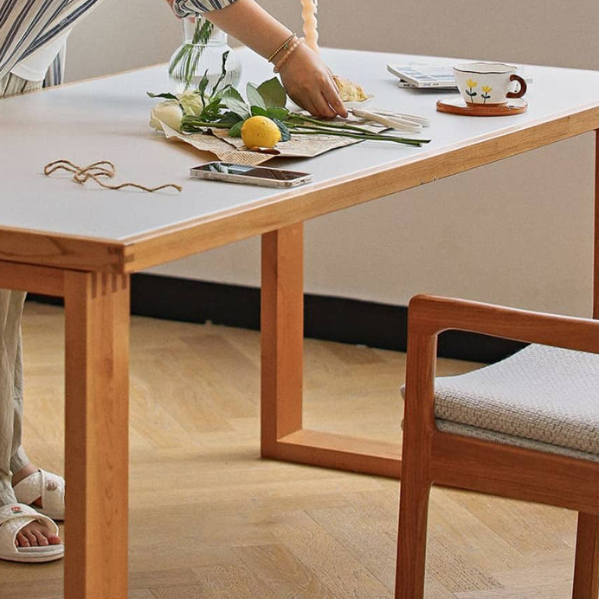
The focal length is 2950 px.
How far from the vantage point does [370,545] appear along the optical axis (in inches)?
198

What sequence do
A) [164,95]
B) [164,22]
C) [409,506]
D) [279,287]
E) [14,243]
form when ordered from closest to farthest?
[14,243] → [409,506] → [164,95] → [279,287] → [164,22]

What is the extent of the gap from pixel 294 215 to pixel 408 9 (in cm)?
369

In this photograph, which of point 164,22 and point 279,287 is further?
point 164,22

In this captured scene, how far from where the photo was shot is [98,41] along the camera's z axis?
7.83 metres

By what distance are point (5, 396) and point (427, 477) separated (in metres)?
1.30

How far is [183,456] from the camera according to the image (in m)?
5.85

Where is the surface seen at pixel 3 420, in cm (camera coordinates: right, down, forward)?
(-49, 20, 488)

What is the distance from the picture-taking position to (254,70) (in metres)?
5.29

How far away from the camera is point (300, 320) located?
5.91m

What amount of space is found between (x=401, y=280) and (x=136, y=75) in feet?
7.22

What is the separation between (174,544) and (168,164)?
1.30 m

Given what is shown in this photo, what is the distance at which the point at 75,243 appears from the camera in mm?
3080

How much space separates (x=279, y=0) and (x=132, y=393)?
4.35 feet

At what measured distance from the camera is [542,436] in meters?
3.63

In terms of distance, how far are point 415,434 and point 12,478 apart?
163 centimetres

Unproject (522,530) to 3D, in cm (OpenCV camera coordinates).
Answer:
(39, 41, 520)

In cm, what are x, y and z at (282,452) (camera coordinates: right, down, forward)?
(-3, 30, 584)

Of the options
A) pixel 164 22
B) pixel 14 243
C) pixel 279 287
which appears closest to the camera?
pixel 14 243

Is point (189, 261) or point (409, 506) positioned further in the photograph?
point (189, 261)

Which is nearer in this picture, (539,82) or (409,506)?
(409,506)

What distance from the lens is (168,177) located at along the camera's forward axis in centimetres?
371

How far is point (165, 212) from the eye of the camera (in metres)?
3.33
